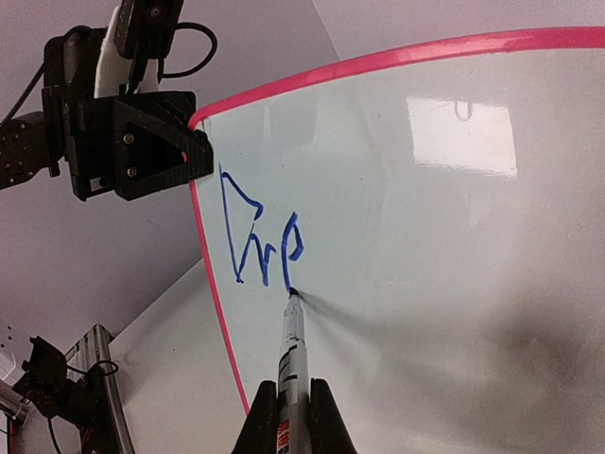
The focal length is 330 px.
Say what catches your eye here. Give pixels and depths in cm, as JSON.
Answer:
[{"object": "marker", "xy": [291, 344], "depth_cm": 11.5}]

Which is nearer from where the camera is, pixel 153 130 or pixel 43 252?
pixel 153 130

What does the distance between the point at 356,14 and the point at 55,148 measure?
609 millimetres

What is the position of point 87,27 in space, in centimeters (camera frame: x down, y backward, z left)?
(-16.5, -19.6, 17.1)

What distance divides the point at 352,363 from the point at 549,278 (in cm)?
9.4

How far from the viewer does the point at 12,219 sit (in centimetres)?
41.3

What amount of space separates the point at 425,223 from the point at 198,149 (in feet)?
0.388

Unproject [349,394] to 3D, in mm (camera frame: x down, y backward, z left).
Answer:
(84, -148, -27)

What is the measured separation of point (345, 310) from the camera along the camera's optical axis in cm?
13.3

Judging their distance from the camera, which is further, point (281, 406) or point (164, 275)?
point (164, 275)

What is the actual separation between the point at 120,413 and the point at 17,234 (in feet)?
1.143

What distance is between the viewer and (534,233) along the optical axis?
0.075 m

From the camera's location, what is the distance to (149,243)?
587 millimetres

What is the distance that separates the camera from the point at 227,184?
0.533ft

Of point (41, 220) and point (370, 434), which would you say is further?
point (41, 220)

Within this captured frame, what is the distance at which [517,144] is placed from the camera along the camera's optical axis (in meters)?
0.071

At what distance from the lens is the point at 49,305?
487 millimetres

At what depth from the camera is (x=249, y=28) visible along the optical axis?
0.581 metres
